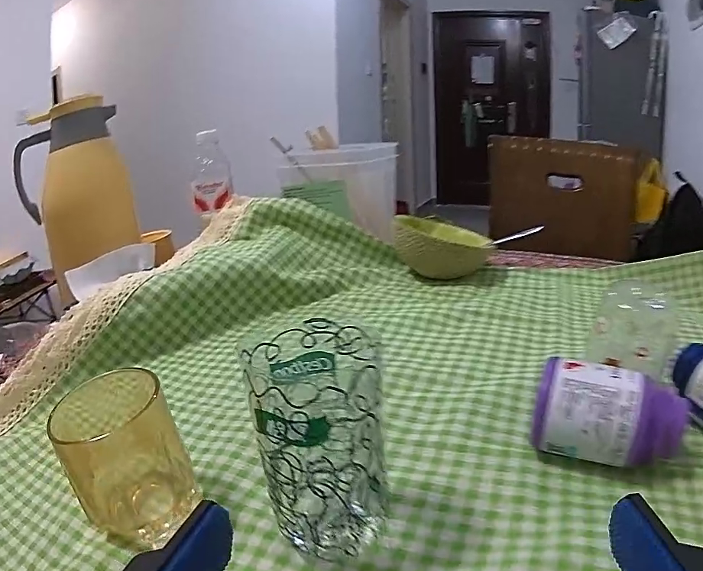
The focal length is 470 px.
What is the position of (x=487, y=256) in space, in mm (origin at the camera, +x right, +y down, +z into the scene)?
(171, -40, 579)

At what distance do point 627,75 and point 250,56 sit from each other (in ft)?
7.78

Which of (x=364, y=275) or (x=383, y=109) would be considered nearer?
(x=364, y=275)

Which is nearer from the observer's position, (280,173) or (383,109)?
(280,173)

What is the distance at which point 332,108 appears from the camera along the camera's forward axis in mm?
2739

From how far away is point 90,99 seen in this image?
521 millimetres

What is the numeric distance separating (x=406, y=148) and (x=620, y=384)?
394.8 centimetres

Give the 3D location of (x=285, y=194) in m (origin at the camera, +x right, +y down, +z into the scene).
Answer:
(-0.097, -0.134, 0.673)

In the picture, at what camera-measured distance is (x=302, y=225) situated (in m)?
0.65

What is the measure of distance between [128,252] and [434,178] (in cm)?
457.8

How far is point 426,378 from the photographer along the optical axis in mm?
379

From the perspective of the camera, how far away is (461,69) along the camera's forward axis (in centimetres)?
439.5

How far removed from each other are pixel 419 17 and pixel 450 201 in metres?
2.01

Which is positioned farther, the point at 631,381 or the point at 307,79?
the point at 307,79

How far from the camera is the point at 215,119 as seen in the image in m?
2.98

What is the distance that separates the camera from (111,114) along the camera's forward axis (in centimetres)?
56.0

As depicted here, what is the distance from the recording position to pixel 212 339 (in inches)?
19.71

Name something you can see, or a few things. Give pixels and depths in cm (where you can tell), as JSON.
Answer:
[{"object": "purple bottle", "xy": [605, 422], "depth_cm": 23.4}, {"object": "patterned glass", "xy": [322, 441]}, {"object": "clear jar", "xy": [632, 330]}, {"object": "yellow cup", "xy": [124, 460], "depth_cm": 21.4}]
